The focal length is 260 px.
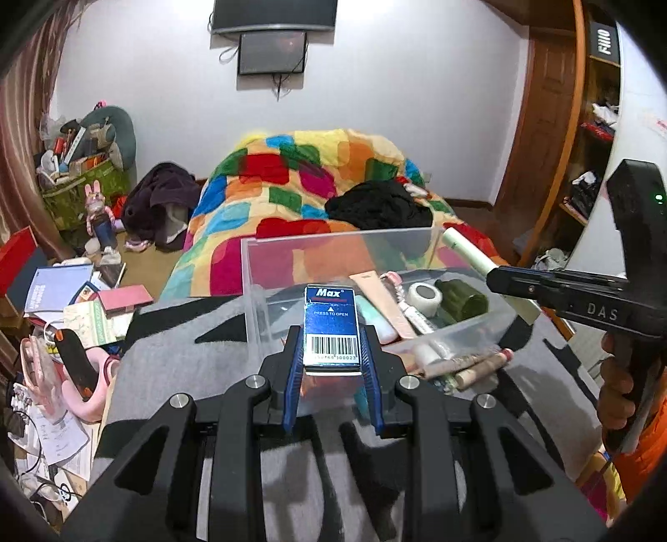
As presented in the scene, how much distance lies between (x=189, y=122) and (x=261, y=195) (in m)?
1.20

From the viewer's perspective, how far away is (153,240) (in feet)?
2.52

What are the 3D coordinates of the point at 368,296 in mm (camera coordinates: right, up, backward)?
(38, -30, -279)

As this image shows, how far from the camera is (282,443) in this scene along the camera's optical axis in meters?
0.15

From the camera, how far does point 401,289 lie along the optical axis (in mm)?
303

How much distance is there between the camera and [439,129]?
168.5 cm

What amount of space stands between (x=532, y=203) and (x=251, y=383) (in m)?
2.39

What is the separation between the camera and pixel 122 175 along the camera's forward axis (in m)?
1.14

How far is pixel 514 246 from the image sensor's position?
157.9 cm

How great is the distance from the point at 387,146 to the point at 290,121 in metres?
0.88

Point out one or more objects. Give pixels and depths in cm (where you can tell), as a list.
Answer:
- small blue Max box (331, 329): 12.2 cm
- clear plastic bin (291, 246)

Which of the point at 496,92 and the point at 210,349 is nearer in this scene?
the point at 210,349

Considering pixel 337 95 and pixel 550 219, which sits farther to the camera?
pixel 337 95

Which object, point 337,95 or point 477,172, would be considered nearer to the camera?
point 337,95

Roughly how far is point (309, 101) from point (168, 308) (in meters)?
1.60

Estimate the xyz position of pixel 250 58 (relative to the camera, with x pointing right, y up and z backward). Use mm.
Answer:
(-485, 1227, -1054)

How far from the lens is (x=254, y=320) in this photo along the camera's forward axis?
0.16 m

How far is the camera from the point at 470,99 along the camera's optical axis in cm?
151.8
